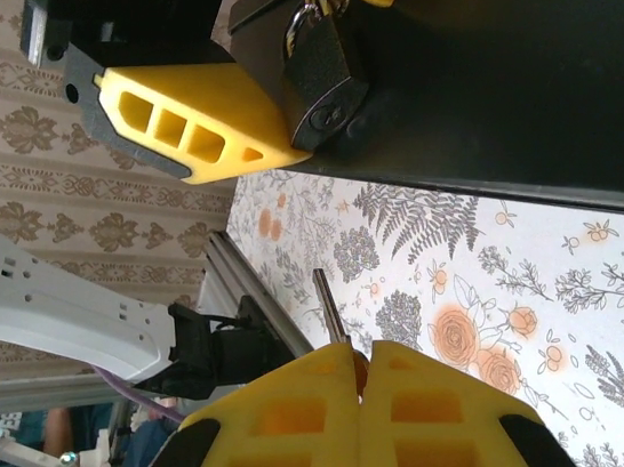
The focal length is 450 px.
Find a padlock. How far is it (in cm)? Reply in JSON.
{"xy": [325, 80], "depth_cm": 12.4}
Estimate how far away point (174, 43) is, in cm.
16.8
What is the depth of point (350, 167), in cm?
12.6
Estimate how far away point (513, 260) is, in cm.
28.1
